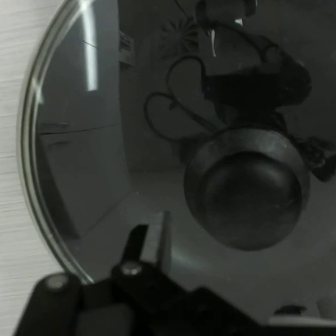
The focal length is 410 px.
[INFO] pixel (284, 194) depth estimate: 17.2 cm
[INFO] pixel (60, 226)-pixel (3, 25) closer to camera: pixel (60, 226)
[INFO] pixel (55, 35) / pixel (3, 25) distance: 13.7 cm
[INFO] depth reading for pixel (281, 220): 17.5 cm
